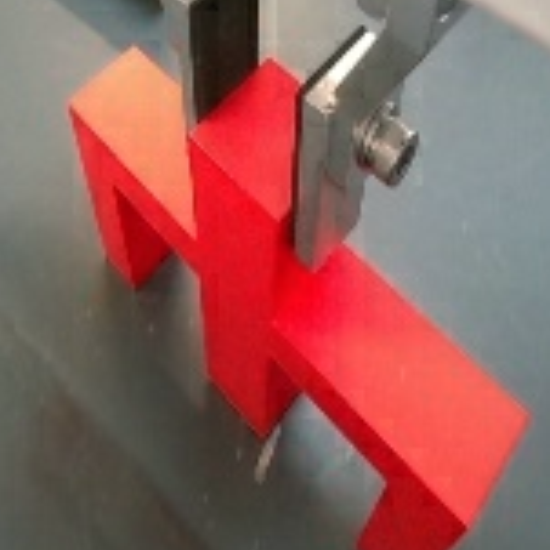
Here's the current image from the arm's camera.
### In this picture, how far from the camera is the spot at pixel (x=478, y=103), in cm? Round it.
30cm

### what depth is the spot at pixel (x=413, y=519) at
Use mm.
160mm

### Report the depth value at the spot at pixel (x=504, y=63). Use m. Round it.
0.31m

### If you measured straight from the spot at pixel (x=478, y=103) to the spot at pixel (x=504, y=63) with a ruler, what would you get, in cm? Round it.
3cm

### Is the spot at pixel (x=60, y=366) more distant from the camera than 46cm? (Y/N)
N

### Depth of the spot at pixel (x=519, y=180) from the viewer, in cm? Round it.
28cm

